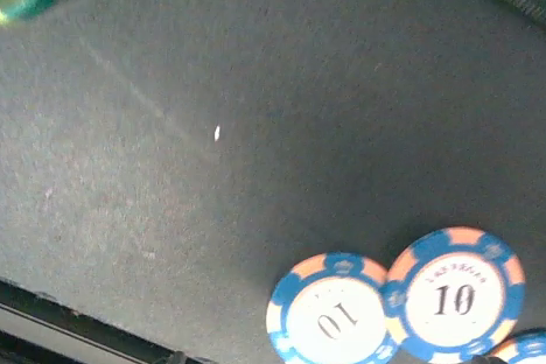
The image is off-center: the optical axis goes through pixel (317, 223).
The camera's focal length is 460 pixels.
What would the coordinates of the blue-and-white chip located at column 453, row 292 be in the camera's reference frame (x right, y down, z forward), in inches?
1.5, 0.8, 5.0
